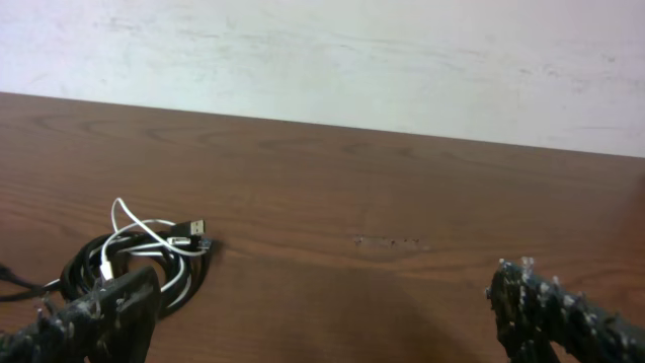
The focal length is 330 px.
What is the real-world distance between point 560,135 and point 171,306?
0.653m

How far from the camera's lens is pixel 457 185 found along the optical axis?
0.463 meters

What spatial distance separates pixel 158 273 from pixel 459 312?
269mm

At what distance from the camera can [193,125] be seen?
56.1cm

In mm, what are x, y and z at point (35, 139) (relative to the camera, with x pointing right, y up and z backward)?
(-427, 63, -481)

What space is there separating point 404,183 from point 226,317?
29.2cm

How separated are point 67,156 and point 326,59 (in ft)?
1.349

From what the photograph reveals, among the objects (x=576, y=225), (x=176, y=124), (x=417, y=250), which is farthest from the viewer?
(x=176, y=124)

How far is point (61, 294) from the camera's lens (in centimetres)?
26.9

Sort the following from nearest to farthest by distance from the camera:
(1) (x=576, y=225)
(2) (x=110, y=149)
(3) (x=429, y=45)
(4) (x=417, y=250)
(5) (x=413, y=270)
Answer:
(5) (x=413, y=270), (4) (x=417, y=250), (1) (x=576, y=225), (2) (x=110, y=149), (3) (x=429, y=45)

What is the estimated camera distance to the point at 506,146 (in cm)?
58.6

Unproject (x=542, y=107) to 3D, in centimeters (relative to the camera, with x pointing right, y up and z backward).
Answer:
(37.5, 12.5, -55.8)

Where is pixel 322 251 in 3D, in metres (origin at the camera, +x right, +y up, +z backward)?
(0.000, -0.072, -0.335)

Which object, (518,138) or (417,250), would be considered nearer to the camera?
(417,250)

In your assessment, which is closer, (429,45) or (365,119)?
(429,45)

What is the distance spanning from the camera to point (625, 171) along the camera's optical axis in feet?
1.769

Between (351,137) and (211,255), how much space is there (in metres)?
0.331

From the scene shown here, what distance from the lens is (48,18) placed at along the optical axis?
554 millimetres

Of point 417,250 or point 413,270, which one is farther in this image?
point 417,250

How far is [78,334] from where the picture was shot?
0.061 metres

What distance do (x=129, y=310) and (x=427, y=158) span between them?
50.1 cm

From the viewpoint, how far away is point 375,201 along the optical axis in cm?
41.7

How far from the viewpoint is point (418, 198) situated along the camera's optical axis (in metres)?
0.428
